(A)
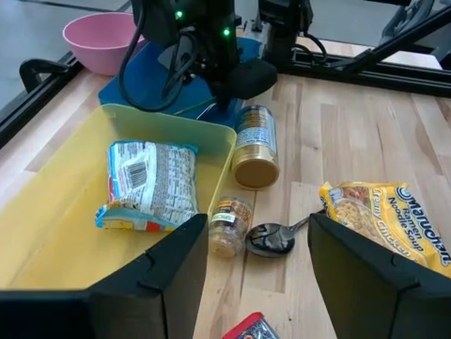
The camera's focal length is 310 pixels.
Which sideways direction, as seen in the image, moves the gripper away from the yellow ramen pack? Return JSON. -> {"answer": "left"}
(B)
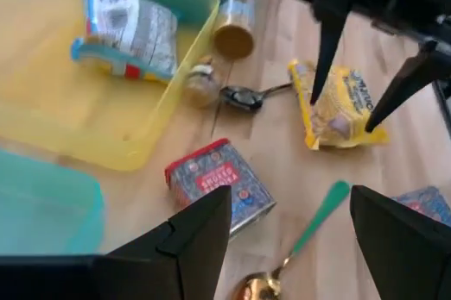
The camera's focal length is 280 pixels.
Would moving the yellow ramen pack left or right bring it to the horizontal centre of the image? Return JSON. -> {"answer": "left"}
